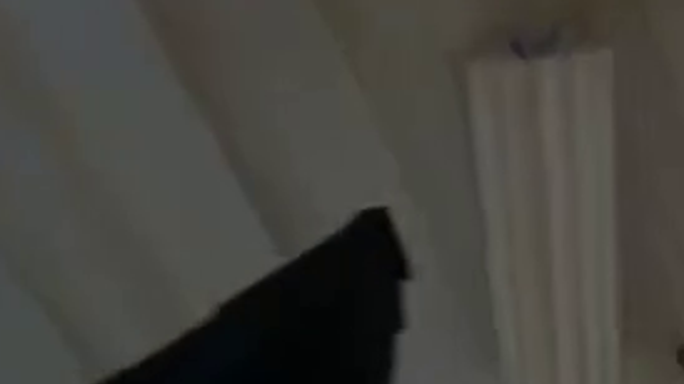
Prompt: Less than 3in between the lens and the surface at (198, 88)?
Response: No

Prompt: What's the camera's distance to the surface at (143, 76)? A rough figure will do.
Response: Roughly 15cm

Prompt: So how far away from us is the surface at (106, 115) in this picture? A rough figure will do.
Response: Roughly 16cm

